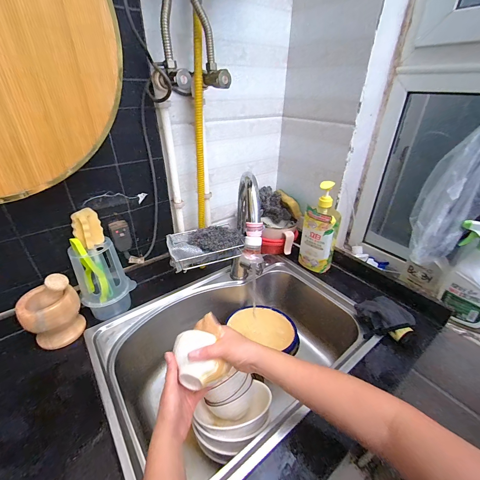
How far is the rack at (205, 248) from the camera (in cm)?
62.9
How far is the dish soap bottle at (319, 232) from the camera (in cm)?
72.2
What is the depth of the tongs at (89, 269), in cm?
56.0
